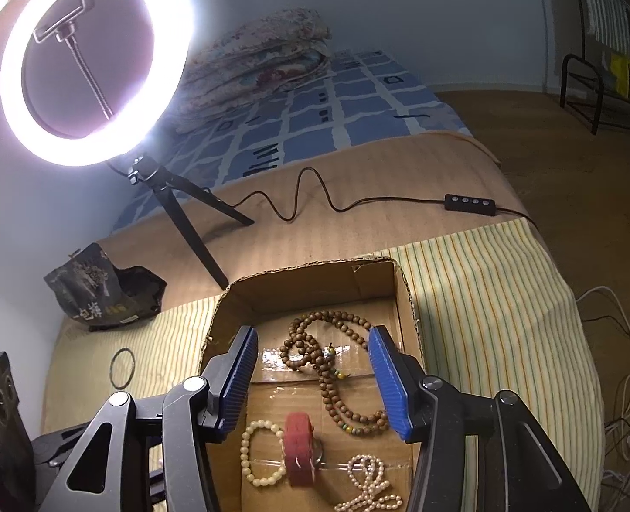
Operator: Depth to point (437, 276), please.
Robot: around 25.4 centimetres
Operator: What's the camera's distance to point (312, 98)?
Robot: around 73.5 centimetres
Operator: Is point (431, 93) less than 30 centimetres out from the lens? (yes/no)
Robot: no
Operator: Okay, point (357, 63) versus point (381, 92): which one's closer to the camera?
Robot: point (381, 92)
